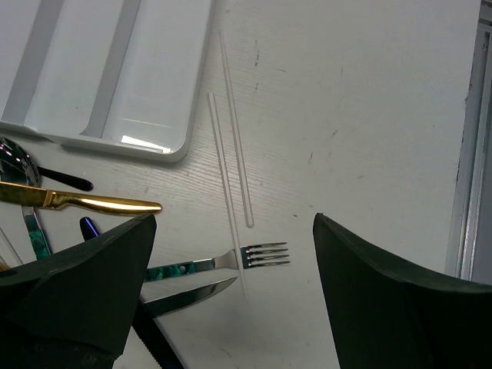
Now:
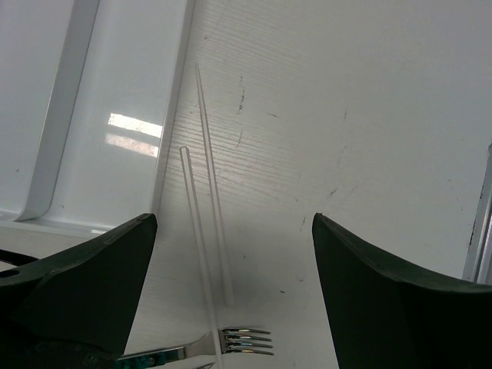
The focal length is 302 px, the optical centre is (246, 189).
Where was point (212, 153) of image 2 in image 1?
[233, 97]
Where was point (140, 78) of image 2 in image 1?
[176, 39]
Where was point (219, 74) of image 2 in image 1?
[238, 38]
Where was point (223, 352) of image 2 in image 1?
[245, 267]
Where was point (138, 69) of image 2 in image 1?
[175, 33]
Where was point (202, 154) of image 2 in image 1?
[225, 98]
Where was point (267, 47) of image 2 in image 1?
[276, 19]
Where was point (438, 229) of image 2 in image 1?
[428, 166]
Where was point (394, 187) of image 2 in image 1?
[387, 130]
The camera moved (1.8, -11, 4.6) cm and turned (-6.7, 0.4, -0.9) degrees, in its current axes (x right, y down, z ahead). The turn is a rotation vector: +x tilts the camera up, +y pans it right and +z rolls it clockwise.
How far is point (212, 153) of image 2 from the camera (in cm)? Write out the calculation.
Same point in image 1: (233, 97)
Lens distortion: small
Without the rotation = (233, 97) rotated by (6.7, -0.4, 0.9) degrees = (232, 57)
Parallax in y = 57 - 153 = -96 px
Pixels from centre = 57 - 189 = -132 px
Depth = (focal length × move down - pixels from centre × move ahead) / parallax = (302 × (-11) - (-132) × 4.6) / (-96) = (-3322 - (-607.2)) / (-96) = -2714.8 / (-96) = 28.3 cm
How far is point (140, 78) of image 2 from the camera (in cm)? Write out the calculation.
Same point in image 1: (176, 39)
Lens distortion: small
Without the rotation = (176, 39) rotated by (6.7, -0.4, 0.9) degrees = (172, -9)
Parallax in y = -9 - 78 = -87 px
Pixels from centre = -9 - 189 = -198 px
Depth = (focal length × move down - pixels from centre × move ahead) / parallax = (302 × (-11) - (-198) × 4.6) / (-87) = (-3322 - (-910.8)) / (-87) = -2411.2 / (-87) = 27.7 cm
